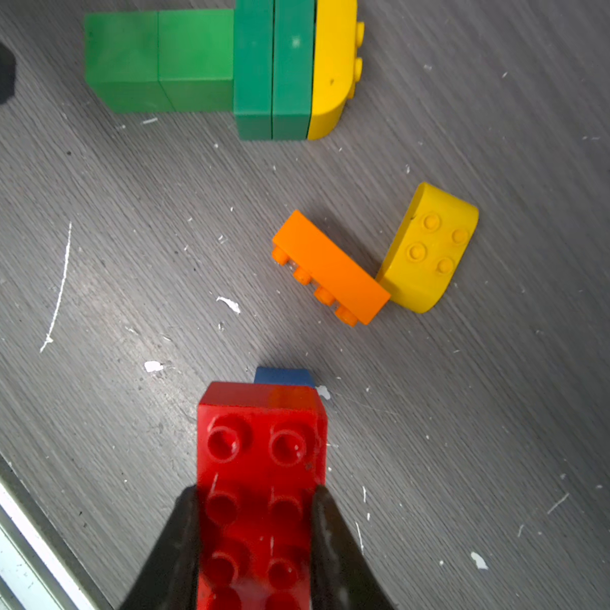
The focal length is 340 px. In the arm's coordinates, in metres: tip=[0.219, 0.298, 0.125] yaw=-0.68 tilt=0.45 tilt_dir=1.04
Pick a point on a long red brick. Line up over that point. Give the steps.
Long red brick: at (261, 449)
Where the gripper would land: (261, 502)
Error right in the picture ≈ 0.001 m
Error up in the picture ≈ 0.019 m
Picture right, in the arm's axes = (cos(yaw), sin(yaw)) = (cos(-0.68), sin(-0.68)) = (0.778, -0.629)
Picture up, in the arm's axes = (-sin(yaw), cos(yaw)) = (0.629, 0.778)
Move = error right · picture right + error up · picture up = 0.001 · (0.778, -0.629) + 0.019 · (0.629, 0.778) = (0.013, 0.014) m
Goal = tip + move = (0.219, 0.298) + (0.013, 0.014) = (0.232, 0.312) m
Length of the move = √(0.013² + 0.014²) = 0.019 m
Lined up before the move (within 0.02 m)? 0.019 < 0.02, so yes
